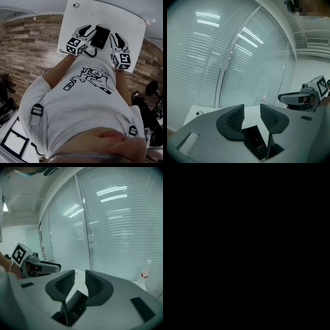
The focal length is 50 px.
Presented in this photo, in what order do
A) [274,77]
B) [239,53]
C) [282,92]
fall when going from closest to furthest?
1. [239,53]
2. [274,77]
3. [282,92]

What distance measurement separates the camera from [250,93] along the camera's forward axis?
579mm

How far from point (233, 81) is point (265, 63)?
0.456 metres

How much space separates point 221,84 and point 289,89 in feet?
6.404

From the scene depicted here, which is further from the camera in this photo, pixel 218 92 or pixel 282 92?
pixel 282 92

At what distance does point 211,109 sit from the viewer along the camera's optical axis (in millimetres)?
334

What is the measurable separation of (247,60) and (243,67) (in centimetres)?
8.2

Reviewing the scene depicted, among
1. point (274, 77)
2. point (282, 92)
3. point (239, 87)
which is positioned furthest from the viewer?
point (282, 92)

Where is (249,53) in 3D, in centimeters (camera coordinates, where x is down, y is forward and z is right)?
(-28.4, 45.5, 1.3)

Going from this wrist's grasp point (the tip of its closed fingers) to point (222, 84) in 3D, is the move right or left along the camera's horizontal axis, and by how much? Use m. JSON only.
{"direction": "left", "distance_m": 0.241}

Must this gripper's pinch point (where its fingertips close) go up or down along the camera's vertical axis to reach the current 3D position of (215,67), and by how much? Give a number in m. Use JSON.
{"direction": "up", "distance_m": 0.163}

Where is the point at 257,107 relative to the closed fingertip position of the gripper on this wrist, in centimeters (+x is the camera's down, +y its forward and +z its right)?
(31.5, 50.5, 10.1)

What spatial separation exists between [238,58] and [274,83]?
694 mm

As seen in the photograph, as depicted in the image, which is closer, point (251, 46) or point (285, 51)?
point (251, 46)

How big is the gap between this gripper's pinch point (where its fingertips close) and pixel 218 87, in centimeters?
35.6

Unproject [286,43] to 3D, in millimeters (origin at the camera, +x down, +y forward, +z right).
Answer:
(-915, 769, 887)

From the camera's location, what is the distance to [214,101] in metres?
0.372

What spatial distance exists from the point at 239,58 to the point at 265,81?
1.500ft

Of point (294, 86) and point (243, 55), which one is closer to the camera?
point (243, 55)

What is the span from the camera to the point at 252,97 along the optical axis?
605 mm

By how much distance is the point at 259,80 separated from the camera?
0.598 meters

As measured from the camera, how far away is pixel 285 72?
3.051 feet

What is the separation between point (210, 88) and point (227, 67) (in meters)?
0.233

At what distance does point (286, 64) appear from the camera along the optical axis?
0.894 m

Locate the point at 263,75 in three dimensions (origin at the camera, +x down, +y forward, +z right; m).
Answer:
(-0.082, 0.613, 0.199)

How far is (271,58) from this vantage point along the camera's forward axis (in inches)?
24.33

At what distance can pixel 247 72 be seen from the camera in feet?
1.622
